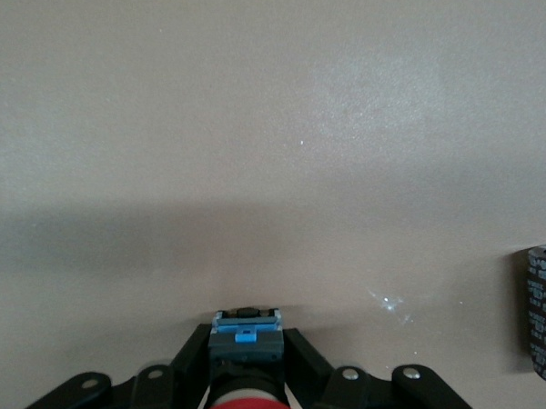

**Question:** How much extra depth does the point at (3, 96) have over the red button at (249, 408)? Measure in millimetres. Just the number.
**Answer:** 54

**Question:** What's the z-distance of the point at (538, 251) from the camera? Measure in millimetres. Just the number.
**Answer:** 165

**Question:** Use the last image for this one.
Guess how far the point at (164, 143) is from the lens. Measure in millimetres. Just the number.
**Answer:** 157

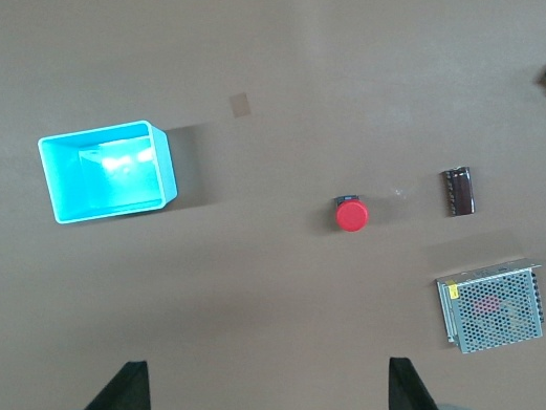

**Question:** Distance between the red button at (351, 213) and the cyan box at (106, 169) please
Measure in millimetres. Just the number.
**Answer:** 349

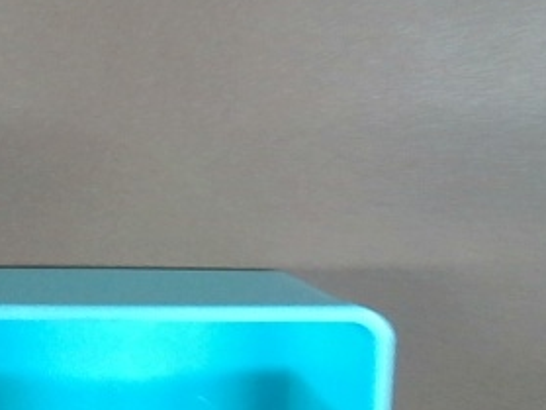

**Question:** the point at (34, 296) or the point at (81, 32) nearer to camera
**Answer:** point at (34, 296)

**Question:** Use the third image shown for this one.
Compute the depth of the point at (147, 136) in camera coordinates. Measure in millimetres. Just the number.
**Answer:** 221

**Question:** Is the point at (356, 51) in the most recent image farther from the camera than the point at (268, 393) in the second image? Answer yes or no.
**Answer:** no

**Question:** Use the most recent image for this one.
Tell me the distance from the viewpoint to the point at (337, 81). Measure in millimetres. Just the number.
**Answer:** 228

